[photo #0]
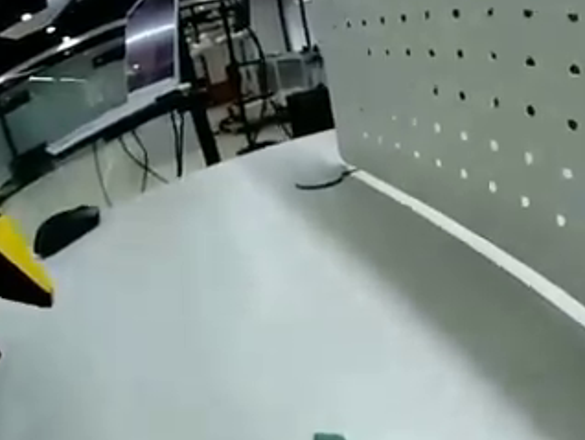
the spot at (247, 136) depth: 3.90 m
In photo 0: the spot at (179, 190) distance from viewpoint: 0.48 m
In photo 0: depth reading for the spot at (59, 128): 5.12 m
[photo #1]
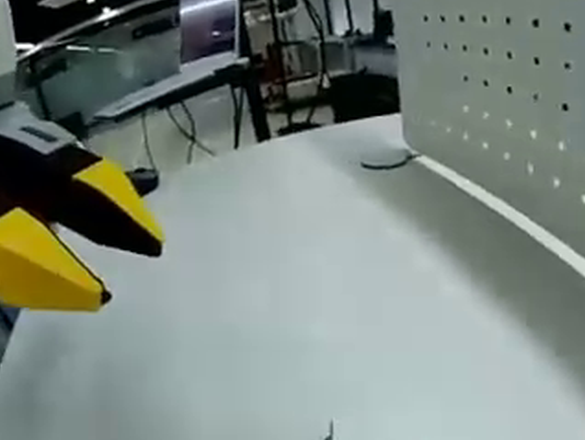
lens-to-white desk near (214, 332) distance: 0.22 m
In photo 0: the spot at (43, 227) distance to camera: 0.43 m
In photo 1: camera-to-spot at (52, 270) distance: 0.10 m
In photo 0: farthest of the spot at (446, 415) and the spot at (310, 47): the spot at (310, 47)
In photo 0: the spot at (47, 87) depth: 4.88 m
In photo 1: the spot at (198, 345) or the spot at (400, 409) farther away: the spot at (198, 345)
